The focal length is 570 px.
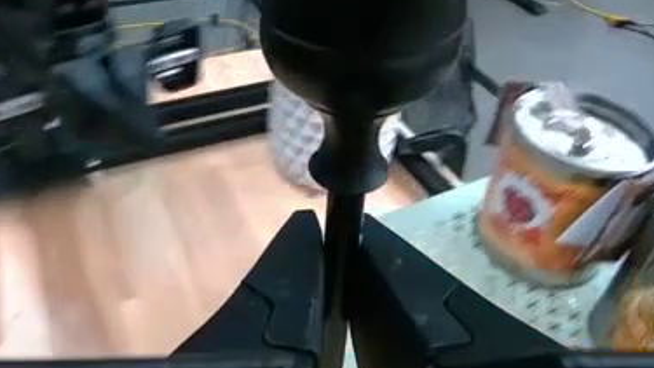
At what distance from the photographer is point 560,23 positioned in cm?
307.1

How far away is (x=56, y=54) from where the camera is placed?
0.36 meters

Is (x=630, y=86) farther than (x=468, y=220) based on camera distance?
Yes

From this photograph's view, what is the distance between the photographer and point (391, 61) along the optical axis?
7.5 centimetres

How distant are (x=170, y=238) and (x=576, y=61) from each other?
105.88 inches

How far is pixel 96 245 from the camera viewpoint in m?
0.52

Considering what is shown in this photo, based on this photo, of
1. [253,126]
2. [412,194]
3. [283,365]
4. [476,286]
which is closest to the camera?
[283,365]

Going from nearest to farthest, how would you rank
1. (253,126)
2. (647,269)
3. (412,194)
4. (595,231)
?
1. (647,269)
2. (595,231)
3. (412,194)
4. (253,126)

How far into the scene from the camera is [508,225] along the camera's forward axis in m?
0.34

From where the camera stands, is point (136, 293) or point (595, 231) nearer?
point (595, 231)

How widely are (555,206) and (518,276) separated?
6.0 cm

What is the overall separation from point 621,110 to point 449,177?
28.8cm

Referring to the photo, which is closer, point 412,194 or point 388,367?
point 388,367

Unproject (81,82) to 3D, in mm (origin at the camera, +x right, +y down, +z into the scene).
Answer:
(-160, -66, 353)

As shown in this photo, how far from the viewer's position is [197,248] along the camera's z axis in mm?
528

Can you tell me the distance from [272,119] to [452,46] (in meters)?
0.51

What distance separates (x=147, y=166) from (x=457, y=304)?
0.58m

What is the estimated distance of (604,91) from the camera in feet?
8.53

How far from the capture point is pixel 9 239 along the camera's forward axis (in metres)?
0.51

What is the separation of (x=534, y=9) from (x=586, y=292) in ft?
10.31

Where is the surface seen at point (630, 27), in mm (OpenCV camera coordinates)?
(1638, -855, 3109)

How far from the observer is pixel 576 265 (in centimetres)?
32.2

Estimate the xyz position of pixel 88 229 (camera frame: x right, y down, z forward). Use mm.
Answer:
(-229, 43, 532)
